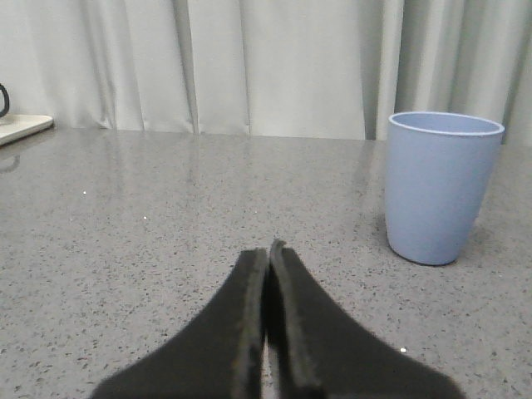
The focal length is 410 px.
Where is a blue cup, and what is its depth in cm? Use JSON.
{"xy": [440, 186], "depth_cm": 28.1}
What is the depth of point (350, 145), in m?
0.648
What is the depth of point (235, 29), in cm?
63.3
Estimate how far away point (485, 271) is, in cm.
31.0
